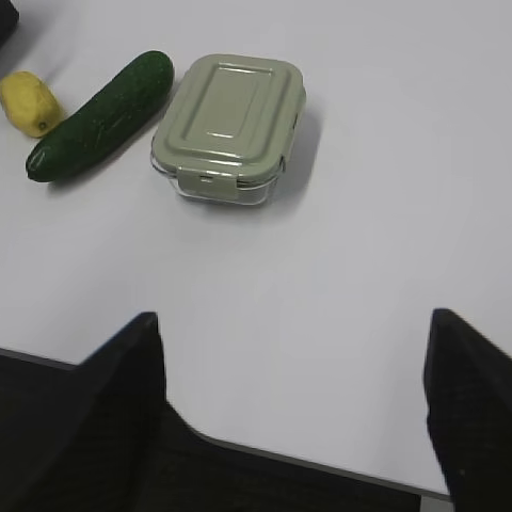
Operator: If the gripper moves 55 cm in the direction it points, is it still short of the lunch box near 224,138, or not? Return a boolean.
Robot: False
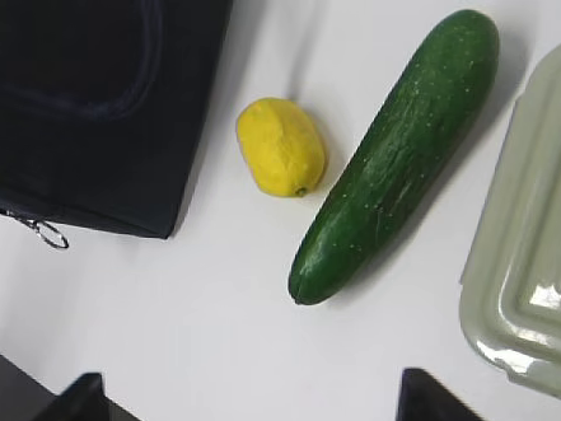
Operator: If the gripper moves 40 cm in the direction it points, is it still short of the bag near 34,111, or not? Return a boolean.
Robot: False
